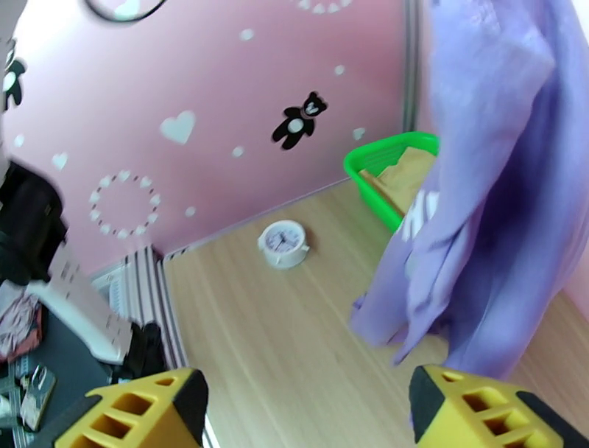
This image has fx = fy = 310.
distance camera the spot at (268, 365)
Around 46 cm
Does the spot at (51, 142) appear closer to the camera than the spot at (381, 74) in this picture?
Yes
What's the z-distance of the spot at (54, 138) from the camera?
Around 42 cm
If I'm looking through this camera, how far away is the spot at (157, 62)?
Around 44 cm
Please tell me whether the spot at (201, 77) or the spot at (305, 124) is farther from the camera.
The spot at (305, 124)
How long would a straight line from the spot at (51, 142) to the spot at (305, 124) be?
Around 56 cm
